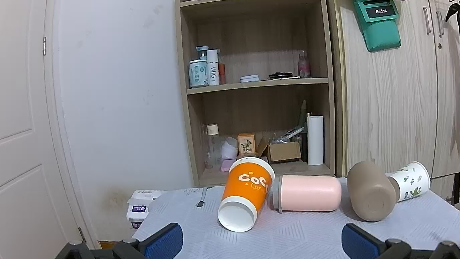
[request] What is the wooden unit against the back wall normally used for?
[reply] Storing and displaying things
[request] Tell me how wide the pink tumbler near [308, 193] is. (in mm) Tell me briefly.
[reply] About 62 millimeters.
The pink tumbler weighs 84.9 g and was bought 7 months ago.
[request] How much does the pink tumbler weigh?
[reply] 84.9 g
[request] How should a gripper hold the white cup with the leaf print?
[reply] Gently, so it doesn't get crushed
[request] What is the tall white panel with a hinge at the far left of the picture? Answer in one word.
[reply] Door
